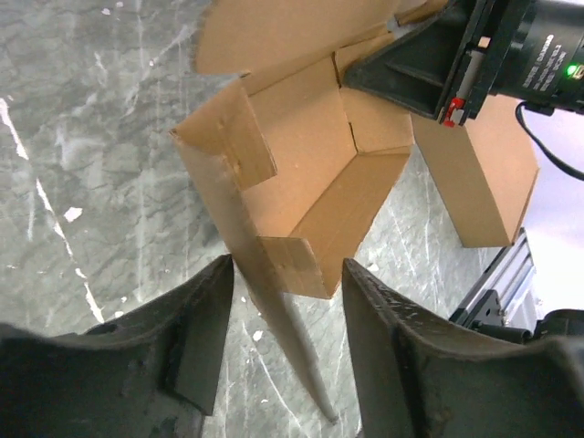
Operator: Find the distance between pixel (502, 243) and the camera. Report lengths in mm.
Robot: 432 mm
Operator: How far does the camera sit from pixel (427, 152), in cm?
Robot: 42.2 cm
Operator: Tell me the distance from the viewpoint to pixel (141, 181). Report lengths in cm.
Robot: 21.2 cm
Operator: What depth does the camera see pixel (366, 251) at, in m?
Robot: 0.342 m
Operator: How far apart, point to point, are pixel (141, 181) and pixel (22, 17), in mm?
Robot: 99 mm
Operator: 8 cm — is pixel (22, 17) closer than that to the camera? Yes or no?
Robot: no
